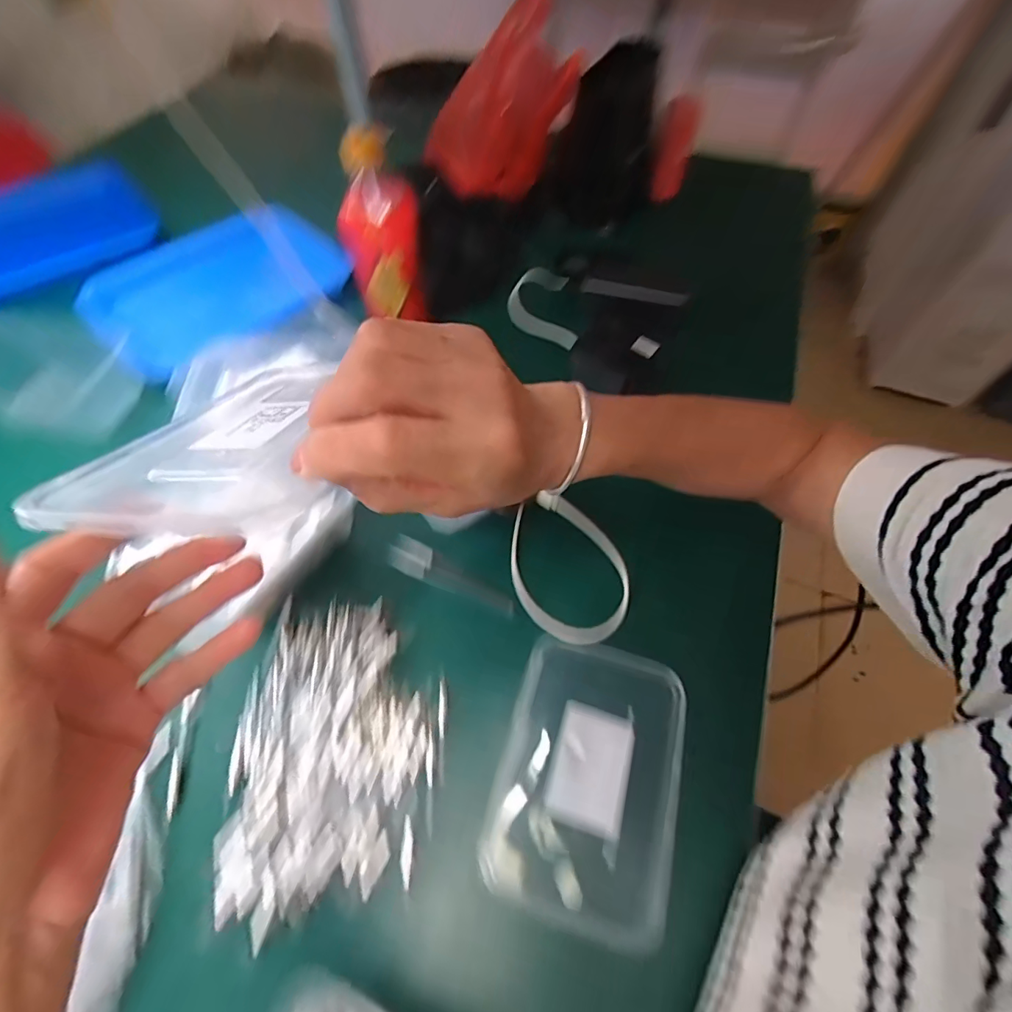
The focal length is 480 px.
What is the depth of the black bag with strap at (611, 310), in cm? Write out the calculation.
Opposite edges: (509, 293), (658, 370)
True span ~ 19.5 cm
Span in the image = sqrt((658 - 509)**2 + (370 - 293)**2) = 168 px
Distance = focal length * true span / span in the image = 480 * 19.5 / 168 = 55.7 cm
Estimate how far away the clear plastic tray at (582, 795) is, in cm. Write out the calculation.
Opposite edges: (605, 644), (565, 929)
True span ~ 20.5 cm
Span in the image = sqrt((605 - 565)**2 + (929 - 644)**2) = 288 px
Distance = focal length * true span / span in the image = 480 * 20.5 / 288 = 34.2 cm
